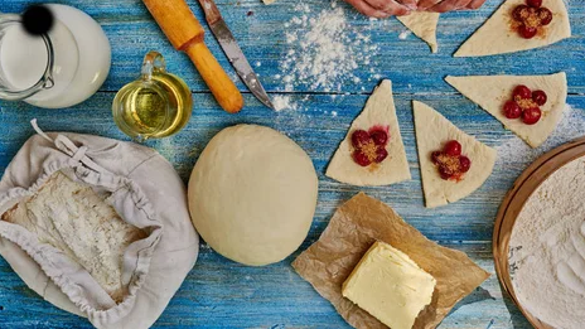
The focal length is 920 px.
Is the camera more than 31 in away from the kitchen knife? Yes
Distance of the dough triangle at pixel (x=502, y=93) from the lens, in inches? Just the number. 43.2
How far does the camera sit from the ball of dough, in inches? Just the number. 41.0
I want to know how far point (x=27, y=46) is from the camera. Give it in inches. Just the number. 40.0
